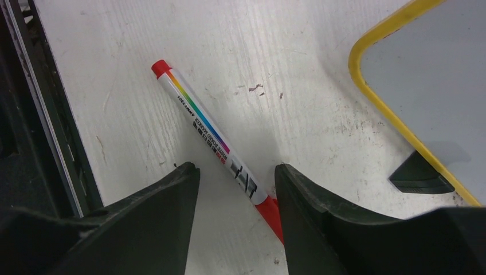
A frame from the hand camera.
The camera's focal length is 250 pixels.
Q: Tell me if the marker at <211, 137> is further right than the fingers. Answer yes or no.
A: No.
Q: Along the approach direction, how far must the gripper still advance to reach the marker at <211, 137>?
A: 1.3 cm.
